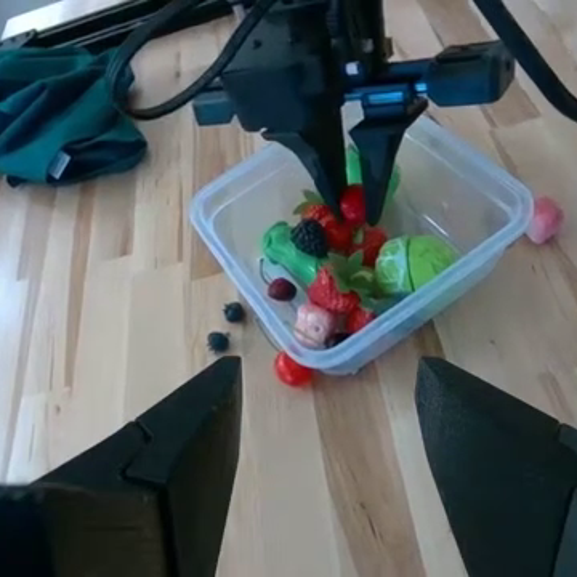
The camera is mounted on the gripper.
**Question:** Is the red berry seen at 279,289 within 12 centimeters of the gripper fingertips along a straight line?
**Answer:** Nope

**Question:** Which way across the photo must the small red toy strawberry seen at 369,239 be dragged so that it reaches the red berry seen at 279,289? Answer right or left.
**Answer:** Left

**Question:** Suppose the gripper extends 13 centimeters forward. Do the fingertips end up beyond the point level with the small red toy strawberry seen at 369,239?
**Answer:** Nope

